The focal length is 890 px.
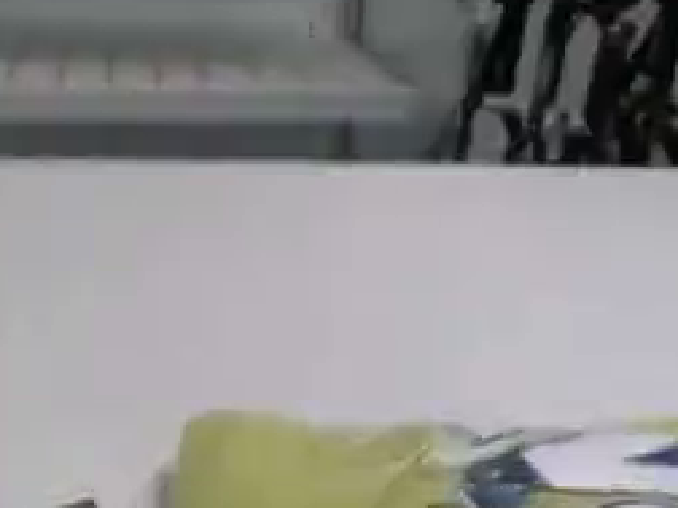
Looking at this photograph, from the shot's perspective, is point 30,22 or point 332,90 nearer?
point 332,90

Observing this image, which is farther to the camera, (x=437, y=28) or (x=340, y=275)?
(x=437, y=28)

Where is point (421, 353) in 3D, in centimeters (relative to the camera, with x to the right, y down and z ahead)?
(3.4, 4.3, 38.4)

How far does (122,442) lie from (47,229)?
0.196 m

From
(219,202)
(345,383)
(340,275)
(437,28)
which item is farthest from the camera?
(437,28)

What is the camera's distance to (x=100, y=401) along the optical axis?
324 mm

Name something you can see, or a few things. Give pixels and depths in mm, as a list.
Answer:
- shirt [305, 503]: 281 mm

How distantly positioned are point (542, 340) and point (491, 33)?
103.1cm

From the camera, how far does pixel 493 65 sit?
4.447 feet

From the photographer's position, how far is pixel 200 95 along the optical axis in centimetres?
103.8

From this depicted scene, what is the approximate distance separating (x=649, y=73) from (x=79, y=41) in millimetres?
806

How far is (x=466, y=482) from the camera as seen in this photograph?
0.303 m

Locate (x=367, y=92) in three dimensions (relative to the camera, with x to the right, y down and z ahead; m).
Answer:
(0.030, -0.191, 1.084)

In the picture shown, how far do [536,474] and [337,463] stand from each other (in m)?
0.068

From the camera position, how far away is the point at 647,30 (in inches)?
52.15

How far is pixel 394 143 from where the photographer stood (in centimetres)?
147.5

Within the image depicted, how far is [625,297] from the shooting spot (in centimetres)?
45.6

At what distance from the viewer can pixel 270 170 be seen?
22.86 inches
